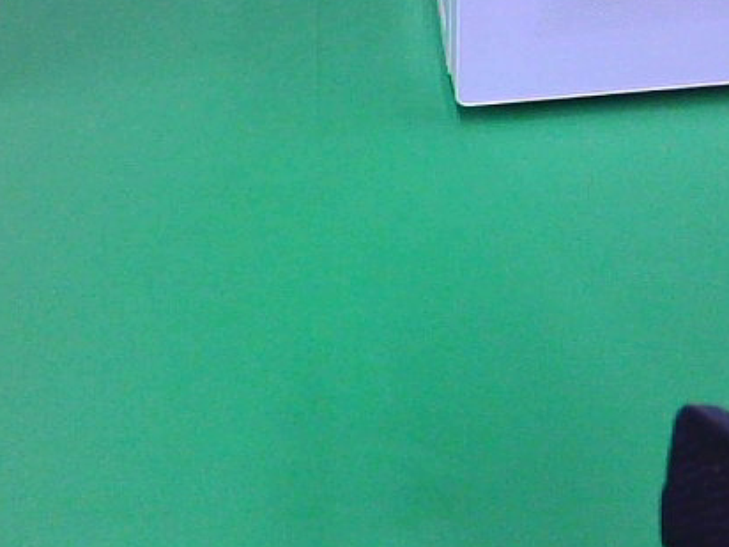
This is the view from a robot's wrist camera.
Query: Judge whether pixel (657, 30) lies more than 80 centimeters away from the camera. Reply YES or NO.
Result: NO
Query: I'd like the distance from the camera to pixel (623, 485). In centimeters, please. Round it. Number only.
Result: 39
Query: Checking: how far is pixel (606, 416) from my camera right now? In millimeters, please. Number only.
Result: 414
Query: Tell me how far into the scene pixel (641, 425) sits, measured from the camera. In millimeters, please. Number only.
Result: 410
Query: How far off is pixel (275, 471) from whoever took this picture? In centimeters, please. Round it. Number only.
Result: 41
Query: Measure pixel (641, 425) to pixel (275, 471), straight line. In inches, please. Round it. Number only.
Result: 7
